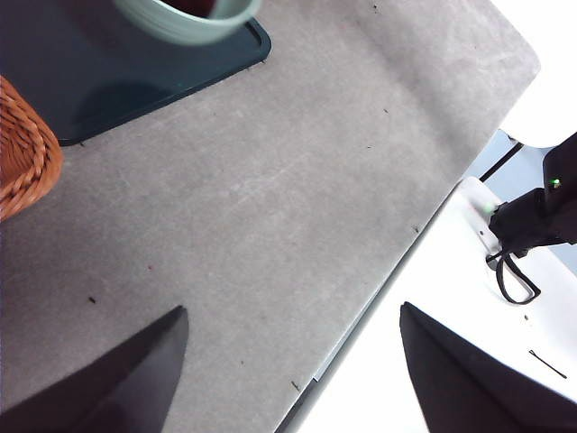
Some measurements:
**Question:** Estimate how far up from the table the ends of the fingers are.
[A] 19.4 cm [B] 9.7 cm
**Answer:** [A]

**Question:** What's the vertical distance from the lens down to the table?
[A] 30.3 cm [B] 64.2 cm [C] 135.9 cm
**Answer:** [A]

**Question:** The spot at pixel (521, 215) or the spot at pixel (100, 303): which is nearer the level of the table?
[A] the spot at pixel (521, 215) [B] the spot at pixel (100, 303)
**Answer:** [B]

